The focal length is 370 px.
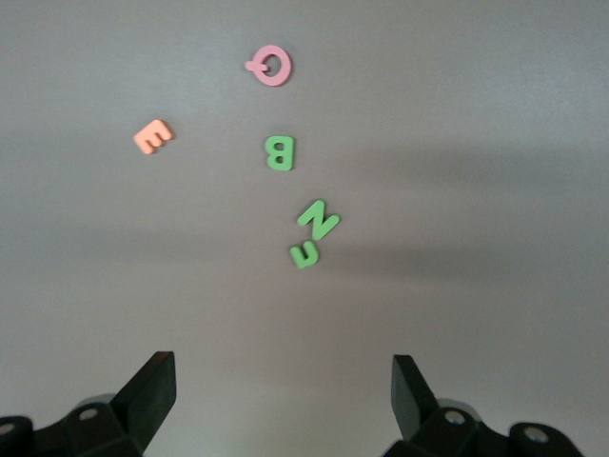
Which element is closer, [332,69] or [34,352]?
[332,69]

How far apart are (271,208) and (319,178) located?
2.17 inches

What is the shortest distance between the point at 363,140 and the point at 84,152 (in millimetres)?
271

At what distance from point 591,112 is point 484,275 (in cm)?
17.2

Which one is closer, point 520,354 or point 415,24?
point 415,24

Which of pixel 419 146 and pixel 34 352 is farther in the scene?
pixel 34 352

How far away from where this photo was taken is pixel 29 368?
1.447 ft

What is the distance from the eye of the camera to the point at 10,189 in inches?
14.74

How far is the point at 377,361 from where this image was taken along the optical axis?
40.8 centimetres

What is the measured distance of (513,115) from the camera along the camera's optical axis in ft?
1.067

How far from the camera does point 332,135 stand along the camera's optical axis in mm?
340

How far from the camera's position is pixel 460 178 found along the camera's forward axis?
34.4 cm

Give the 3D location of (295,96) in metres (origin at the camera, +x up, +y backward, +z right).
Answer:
(0.122, -0.331, -0.011)

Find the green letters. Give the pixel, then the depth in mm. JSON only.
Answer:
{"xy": [316, 219], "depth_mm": 356}

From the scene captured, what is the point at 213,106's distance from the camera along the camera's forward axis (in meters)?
0.338

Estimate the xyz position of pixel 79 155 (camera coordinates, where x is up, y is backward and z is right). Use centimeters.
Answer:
(7.6, -35.9, -22.4)

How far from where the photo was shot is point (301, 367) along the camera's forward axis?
1.367ft

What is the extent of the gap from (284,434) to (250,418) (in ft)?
0.154
